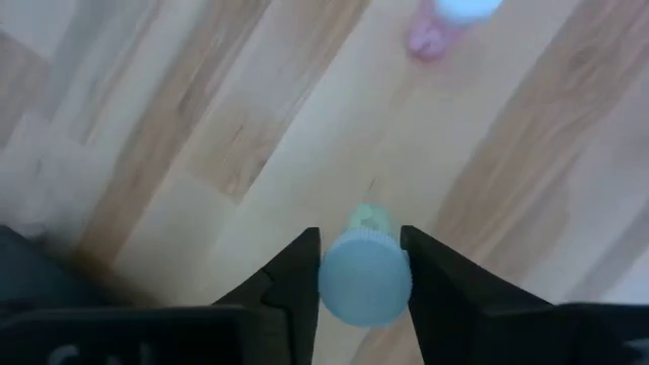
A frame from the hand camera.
The z-distance from the camera to the point at 411,33 is 16.8 cm.
The distance between the camera and the point at 405,187 comes out to 17.6 cm.
The distance between the camera and the white cap at 366,281 comes out to 8.8 cm.
The distance between the camera and the point at 164,265 comes out to 18.8 cm.
